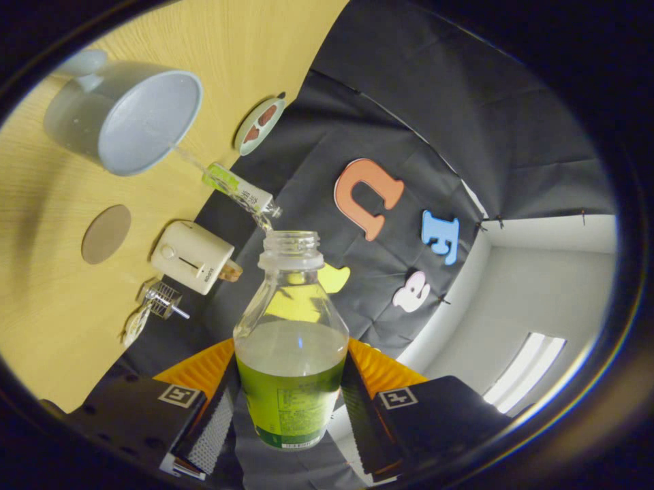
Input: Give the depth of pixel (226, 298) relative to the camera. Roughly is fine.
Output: ~0.71 m
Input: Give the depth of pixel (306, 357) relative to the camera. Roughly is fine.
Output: ~0.09 m
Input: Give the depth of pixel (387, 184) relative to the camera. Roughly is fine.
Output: ~0.87 m
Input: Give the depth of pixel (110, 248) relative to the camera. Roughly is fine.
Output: ~0.25 m
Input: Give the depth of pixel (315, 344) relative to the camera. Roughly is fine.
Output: ~0.10 m
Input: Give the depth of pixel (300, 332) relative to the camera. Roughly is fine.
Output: ~0.10 m
